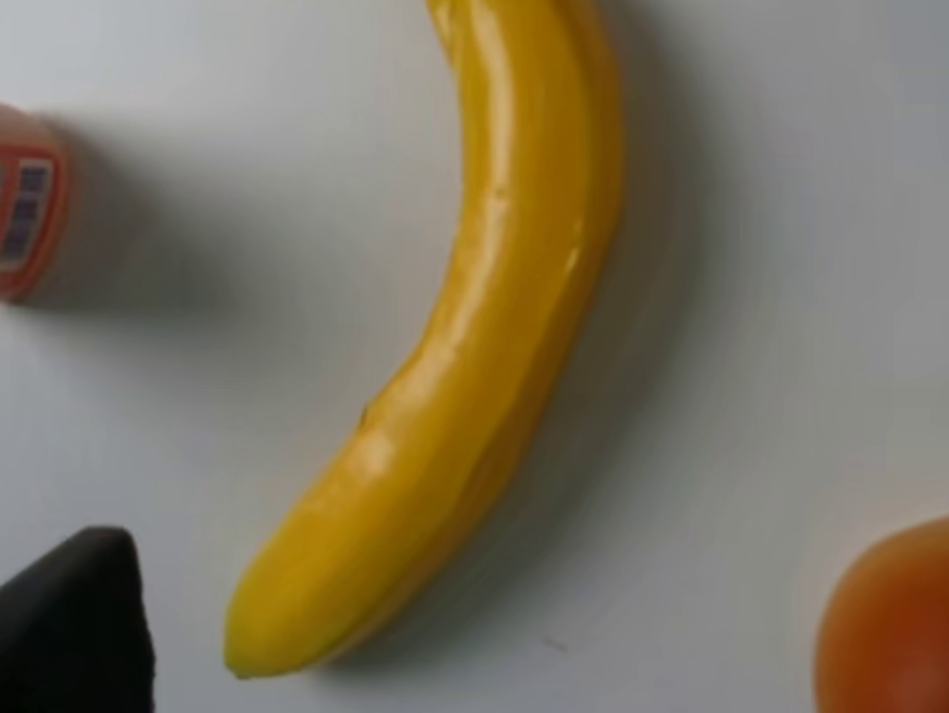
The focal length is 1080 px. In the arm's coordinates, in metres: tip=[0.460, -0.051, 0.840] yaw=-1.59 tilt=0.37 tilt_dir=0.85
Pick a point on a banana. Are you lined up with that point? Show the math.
Banana: at (430, 457)
Where the gripper would land: (698, 344)
Gap right in the image: about -0.050 m
Gap up in the image: about -0.018 m
Image right, in the arm's axes = (cos(yaw), sin(yaw)) = (cos(-1.59), sin(-1.59)) = (-0.019, -1.000)
Image up, in the arm's axes = (-sin(yaw), cos(yaw)) = (1.000, -0.019)
Move = gap right * image right + gap up * image up = -0.050 * (-0.019, -1.000) + (-0.018) * (1.000, -0.019) = (-0.017, 0.050) m
Goal = tip + move = (0.460, -0.051) + (-0.017, 0.050) = (0.443, -0.001) m
Length of the move = sqrt((-0.017)^2 + 0.050^2) = 0.053 m
Lined up (within 0.02 m)? 0.053 >= 0.02, so no
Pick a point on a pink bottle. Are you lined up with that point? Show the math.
Pink bottle: at (9, 162)
Where the gripper would land: (698, 344)
Gap right in the image: about -0.156 m
Gap up in the image: about 0.040 m
Image right, in the arm's axes = (cos(yaw), sin(yaw)) = (cos(-1.59), sin(-1.59)) = (-0.019, -1.000)
Image up, in the arm's axes = (-sin(yaw), cos(yaw)) = (1.000, -0.019)
Move = gap right * image right + gap up * image up = -0.156 * (-0.019, -1.000) + 0.040 * (1.000, -0.019) = (0.043, 0.155) m
Goal = tip + move = (0.460, -0.051) + (0.043, 0.155) = (0.503, 0.104) m
Length of the move = sqrt(0.043^2 + 0.155^2) = 0.161 m
Lined up (within 0.02 m)? 0.161 >= 0.02, so no
